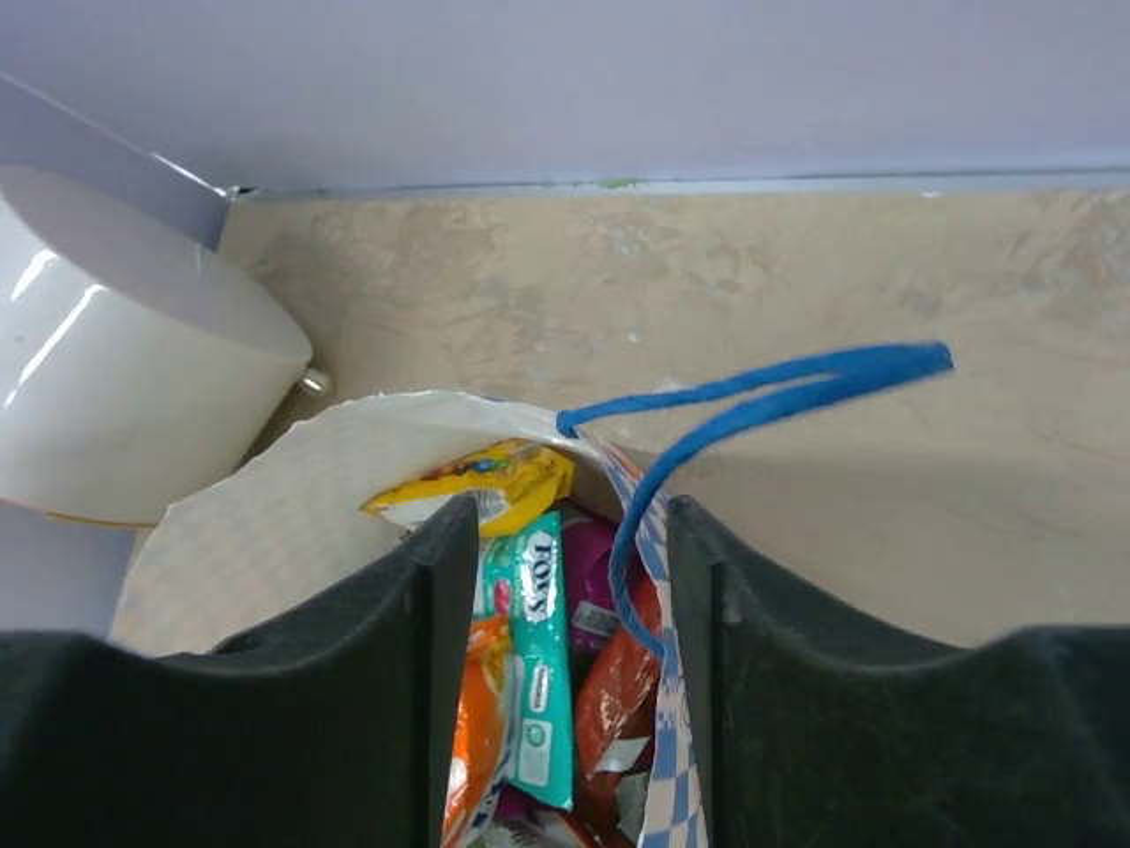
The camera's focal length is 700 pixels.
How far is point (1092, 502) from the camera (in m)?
0.349
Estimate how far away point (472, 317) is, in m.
0.564
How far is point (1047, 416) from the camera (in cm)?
36.5
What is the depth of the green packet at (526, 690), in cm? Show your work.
Real span: about 12.5 cm
Edges: (514, 535), (535, 797)
Apparent span = sqrt((535 - 514)^2 + (797 - 535)^2) = 263 px
Distance = focal length * real span / apparent span = 700 * 12.5 / 263 = 33.3 cm
